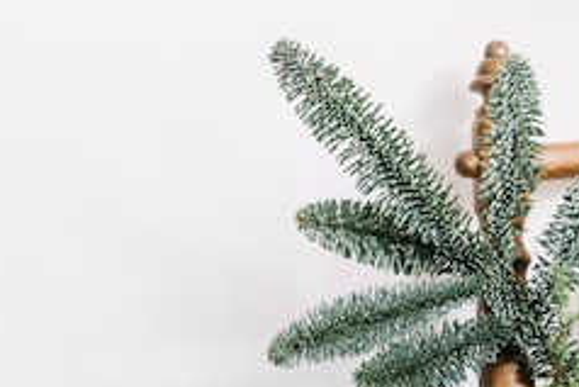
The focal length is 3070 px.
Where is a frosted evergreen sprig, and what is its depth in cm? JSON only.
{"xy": [439, 237], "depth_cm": 171.8}
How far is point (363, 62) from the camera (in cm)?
190.8
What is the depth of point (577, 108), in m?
1.900
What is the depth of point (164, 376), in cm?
189.0
